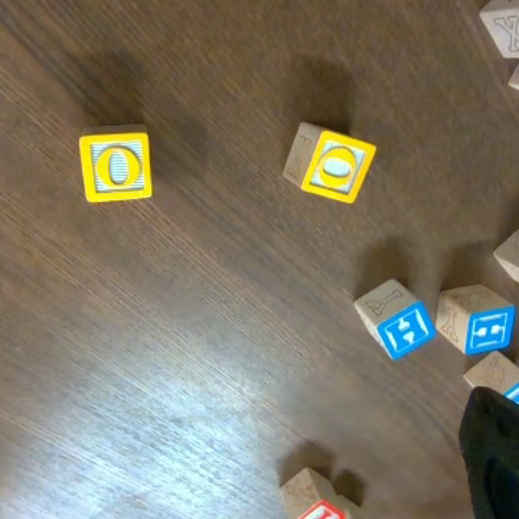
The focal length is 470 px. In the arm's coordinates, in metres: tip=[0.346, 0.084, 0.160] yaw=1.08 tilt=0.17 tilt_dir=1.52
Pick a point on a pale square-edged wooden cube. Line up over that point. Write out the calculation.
Pale square-edged wooden cube: at (476, 316)
Going straight down, the gripper lands at: (154, 204)
Gap right in the picture ≈ 0.188 m
Gap up in the picture ≈ -0.067 m
Picture right, in the arm's axes = (cos(yaw), sin(yaw)) = (cos(1.08), sin(1.08)) = (0.471, 0.882)
Picture up, in the arm's axes = (-sin(yaw), cos(yaw)) = (-0.882, 0.471)
Move = gap right × picture right + gap up × picture up = 0.188 × (0.471, 0.882) + (-0.067) × (-0.882, 0.471) = (0.148, 0.134) m
Goal = tip + move = (0.346, 0.084) + (0.148, 0.134) = (0.494, 0.218) m
Distance to move = √(0.148² + 0.134²) = 0.200 m
Lined up before the move (within 0.02 m)? 0.200 ≥ 0.02, so no
